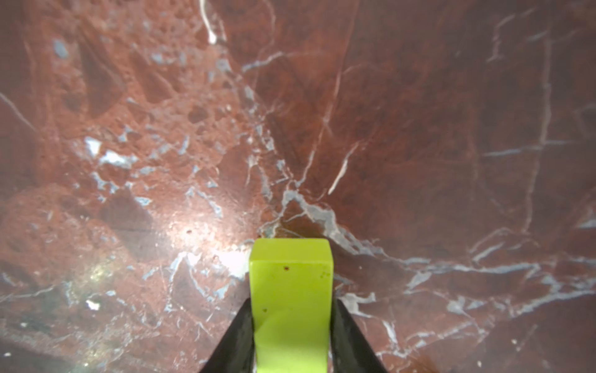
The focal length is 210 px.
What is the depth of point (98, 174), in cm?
8.2
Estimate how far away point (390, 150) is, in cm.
7.6
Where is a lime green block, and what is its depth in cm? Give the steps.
Pixel: (290, 273)
Opposite edges: (251, 305), (331, 306)
Size in pixels = sqrt((331 - 251)^2 + (306 - 305)^2) = 80 px
Actual size ≈ 3.0 cm
Distance = focal length * actual size / size in pixels = 210 * 3.0 / 80 = 7.9 cm
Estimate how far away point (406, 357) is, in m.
0.103
